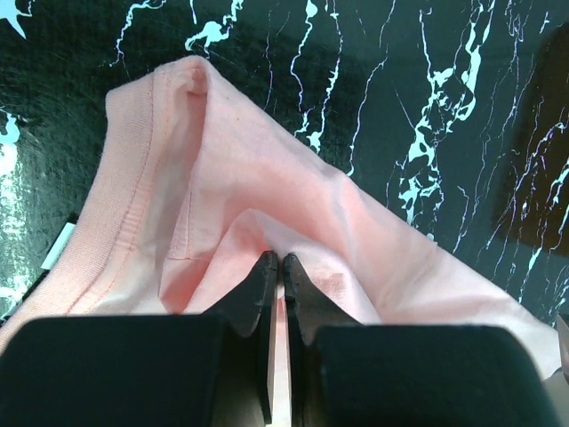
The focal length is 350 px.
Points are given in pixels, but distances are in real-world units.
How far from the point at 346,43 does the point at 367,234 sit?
0.400 feet

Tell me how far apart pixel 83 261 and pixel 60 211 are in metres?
0.025

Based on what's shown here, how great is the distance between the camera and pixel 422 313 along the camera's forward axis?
11.90 inches

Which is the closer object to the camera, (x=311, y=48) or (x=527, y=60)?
(x=311, y=48)

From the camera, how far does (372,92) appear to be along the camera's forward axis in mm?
218

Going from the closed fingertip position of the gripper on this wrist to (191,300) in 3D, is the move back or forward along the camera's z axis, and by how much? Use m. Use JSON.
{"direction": "forward", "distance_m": 0.030}

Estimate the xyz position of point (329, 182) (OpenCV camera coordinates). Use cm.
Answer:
(2.5, -2.0, 20.3)

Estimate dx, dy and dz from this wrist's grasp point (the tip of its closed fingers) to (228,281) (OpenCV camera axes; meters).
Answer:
(-0.027, 0.013, 0.026)

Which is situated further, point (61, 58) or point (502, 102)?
point (502, 102)

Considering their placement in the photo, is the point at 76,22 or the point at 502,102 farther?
the point at 502,102

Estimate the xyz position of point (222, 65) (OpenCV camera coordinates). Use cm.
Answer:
(-3.1, -7.5, 17.2)

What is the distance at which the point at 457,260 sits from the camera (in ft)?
0.980

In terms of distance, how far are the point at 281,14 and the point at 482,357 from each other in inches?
7.38

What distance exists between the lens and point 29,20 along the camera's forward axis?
0.440ft

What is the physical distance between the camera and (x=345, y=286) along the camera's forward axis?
192 millimetres

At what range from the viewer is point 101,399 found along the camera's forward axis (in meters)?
0.029

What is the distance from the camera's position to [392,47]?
0.214 metres

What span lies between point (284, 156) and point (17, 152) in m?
0.120

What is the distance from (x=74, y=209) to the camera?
6.37 inches

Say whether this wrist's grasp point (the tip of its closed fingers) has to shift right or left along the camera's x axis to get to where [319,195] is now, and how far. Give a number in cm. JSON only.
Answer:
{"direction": "right", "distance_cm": 2.1}

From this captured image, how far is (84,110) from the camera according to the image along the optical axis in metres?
0.152

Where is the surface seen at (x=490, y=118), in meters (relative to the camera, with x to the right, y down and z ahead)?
(0.165, -0.079, 0.277)

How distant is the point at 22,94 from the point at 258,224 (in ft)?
0.366

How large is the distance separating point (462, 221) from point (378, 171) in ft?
0.386

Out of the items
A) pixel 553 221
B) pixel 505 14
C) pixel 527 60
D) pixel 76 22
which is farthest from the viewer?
pixel 553 221

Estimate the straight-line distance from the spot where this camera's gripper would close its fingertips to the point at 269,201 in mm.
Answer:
46

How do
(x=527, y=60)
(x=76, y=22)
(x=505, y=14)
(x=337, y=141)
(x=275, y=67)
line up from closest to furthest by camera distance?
(x=76, y=22) → (x=275, y=67) → (x=337, y=141) → (x=505, y=14) → (x=527, y=60)
